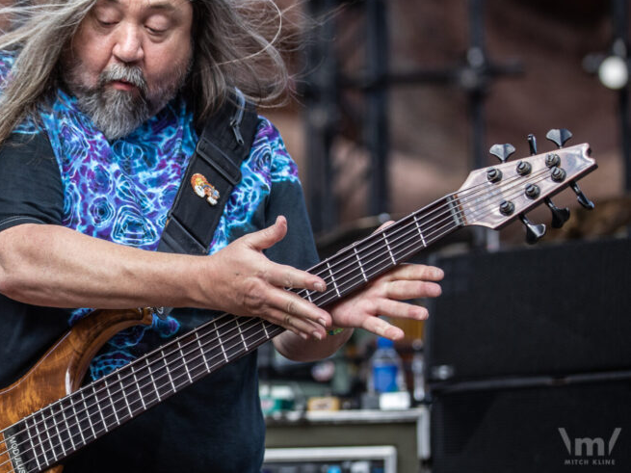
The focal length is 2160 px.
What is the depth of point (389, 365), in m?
9.133
